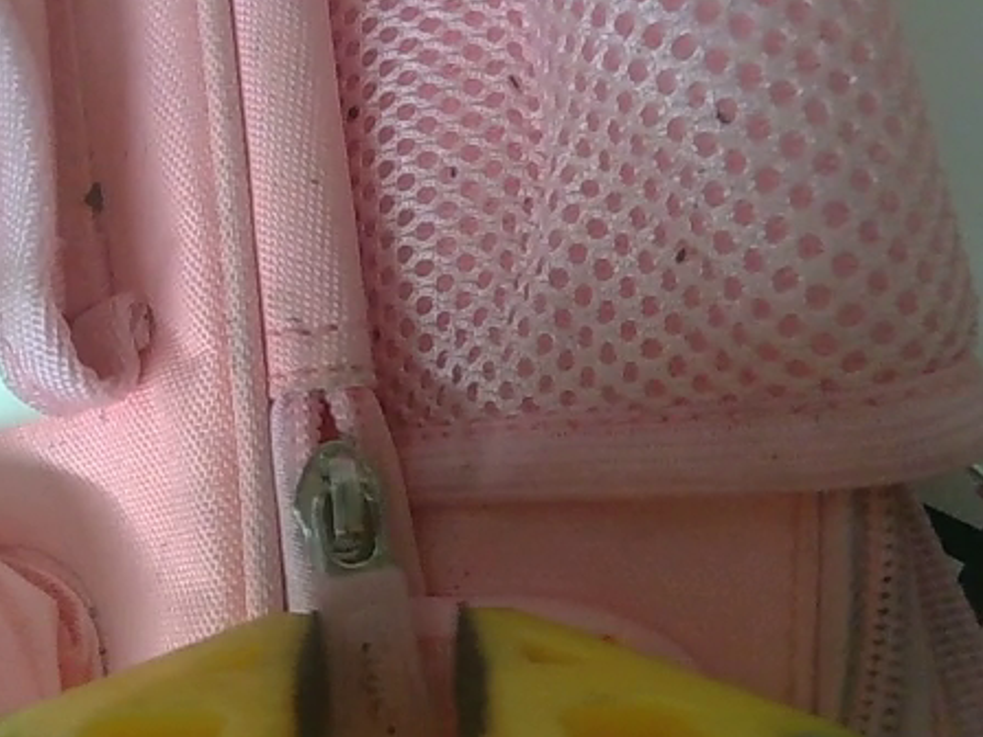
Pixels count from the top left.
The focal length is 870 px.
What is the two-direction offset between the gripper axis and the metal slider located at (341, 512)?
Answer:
0.5 centimetres to the left, then 1.6 centimetres up
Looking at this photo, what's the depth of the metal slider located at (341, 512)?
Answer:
9.0 centimetres
